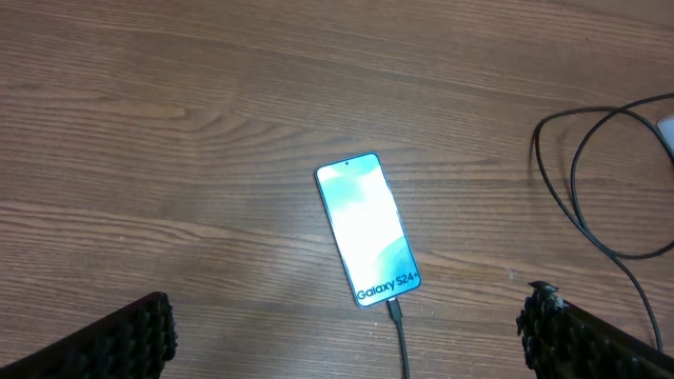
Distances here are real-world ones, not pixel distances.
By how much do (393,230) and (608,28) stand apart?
0.45m

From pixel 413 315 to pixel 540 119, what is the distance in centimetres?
30.4

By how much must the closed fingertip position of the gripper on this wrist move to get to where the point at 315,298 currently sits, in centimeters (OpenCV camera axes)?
(-2.2, 7.9, 26.2)

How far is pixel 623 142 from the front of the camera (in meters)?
0.46

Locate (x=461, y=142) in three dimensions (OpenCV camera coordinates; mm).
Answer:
(152, -58, 421)

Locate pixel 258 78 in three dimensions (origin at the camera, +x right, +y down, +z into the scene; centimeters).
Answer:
(-9.1, -12.9, 39.4)

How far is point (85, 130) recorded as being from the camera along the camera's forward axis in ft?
1.16

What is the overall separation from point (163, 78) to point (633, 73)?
0.63 meters

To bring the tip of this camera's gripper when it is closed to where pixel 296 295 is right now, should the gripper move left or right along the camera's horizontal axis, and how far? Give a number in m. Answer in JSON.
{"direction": "left", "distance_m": 0.042}

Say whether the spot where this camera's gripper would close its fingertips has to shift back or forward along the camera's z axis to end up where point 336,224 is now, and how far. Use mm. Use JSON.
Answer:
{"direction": "forward", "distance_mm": 274}

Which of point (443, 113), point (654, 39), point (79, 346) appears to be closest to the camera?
point (79, 346)

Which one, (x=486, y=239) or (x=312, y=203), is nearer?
(x=312, y=203)

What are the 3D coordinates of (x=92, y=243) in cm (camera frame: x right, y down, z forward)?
(-24.2, 5.3, 33.3)

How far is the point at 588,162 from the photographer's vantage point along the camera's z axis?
445 millimetres

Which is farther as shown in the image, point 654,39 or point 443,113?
point 654,39

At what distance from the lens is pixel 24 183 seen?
33.4 centimetres

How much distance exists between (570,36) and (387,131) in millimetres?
319

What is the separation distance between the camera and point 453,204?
0.40 meters

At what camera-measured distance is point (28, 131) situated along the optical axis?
344 millimetres

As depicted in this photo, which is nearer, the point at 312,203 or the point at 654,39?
the point at 312,203

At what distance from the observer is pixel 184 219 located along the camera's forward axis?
351 millimetres

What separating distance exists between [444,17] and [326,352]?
43.8cm

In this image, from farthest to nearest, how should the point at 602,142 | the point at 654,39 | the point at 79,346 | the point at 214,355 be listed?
the point at 654,39
the point at 602,142
the point at 214,355
the point at 79,346

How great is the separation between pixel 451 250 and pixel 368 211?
0.11m

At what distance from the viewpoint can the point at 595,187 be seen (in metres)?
0.44

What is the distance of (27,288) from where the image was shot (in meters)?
0.32

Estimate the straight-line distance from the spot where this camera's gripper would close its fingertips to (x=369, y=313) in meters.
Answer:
0.29
